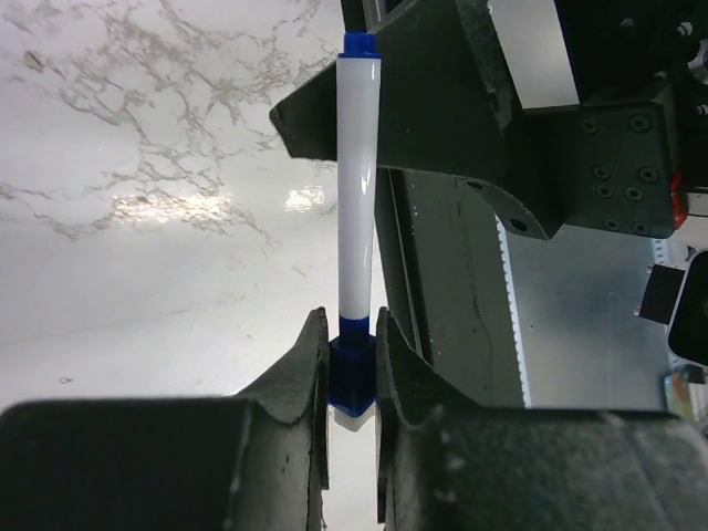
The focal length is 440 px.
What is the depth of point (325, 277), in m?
0.35
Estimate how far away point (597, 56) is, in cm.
12.8
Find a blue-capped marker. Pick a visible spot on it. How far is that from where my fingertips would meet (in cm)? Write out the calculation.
Where the fingertips would meet: at (355, 321), depth ≈ 14.9 cm
Blue-capped marker: at (352, 356), depth ≈ 12.1 cm
Forward = object depth − fingertip depth = 12.1 − 14.9 = -2.8 cm
Right of the fingertips ≈ -0.1 cm
Down from the fingertips ≈ 0.6 cm
Distance = √(forward² + right² + down²) = √((-2.8)² + (-0.1)² + 0.6²) = 2.9 cm
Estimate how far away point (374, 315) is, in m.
0.37
